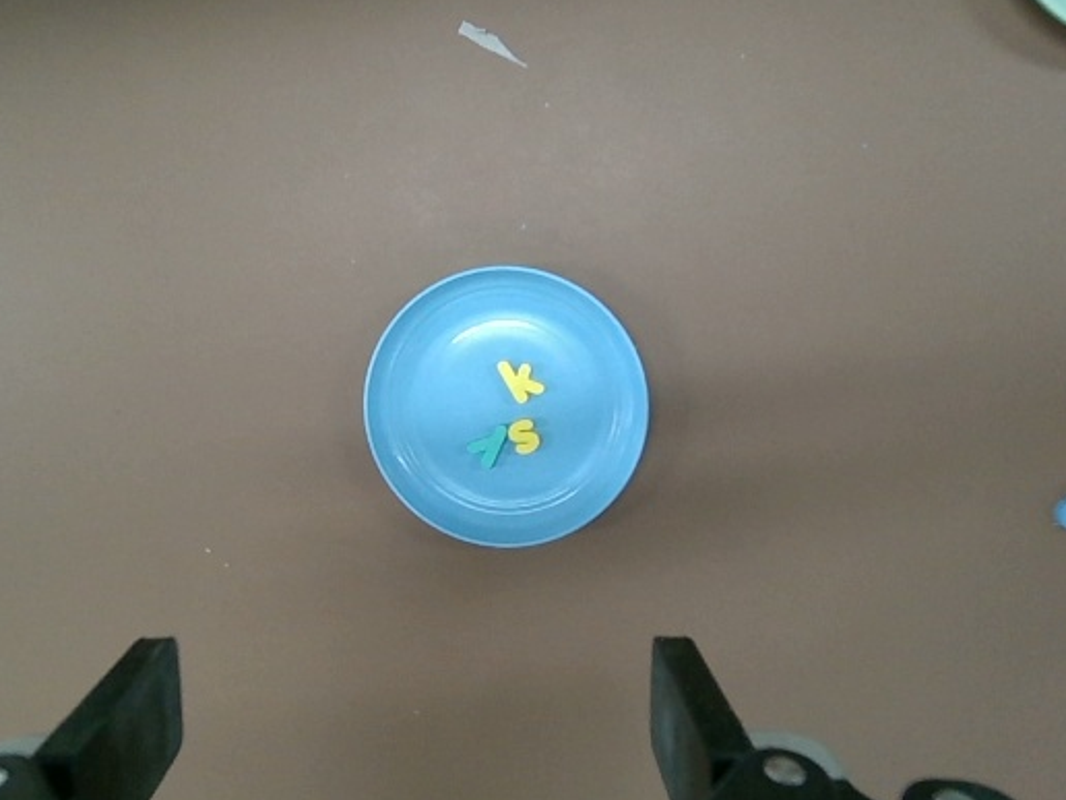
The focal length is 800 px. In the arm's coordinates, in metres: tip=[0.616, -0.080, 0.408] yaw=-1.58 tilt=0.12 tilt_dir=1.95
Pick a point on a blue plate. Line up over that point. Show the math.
Blue plate: pixel (424, 385)
Spot straight below the gripper: (519, 362)
Error right in the image: about -0.069 m
Error up in the image: about -0.016 m
Image right, in the arm's axes = (cos(yaw), sin(yaw)) = (cos(-1.58), sin(-1.58)) = (-0.009, -1.000)
Image up, in the arm's axes = (-sin(yaw), cos(yaw)) = (1.000, -0.009)
Move = error right * image right + error up * image up = -0.069 * (-0.009, -1.000) + (-0.016) * (1.000, -0.009) = (-0.015, 0.069) m
Target = tip + move = (0.616, -0.080) + (-0.015, 0.069) = (0.601, -0.011) m
Length of the move = sqrt((-0.015)^2 + 0.069^2) = 0.071 m
Already lined up (within 0.02 m)? 0.071 >= 0.02, so no
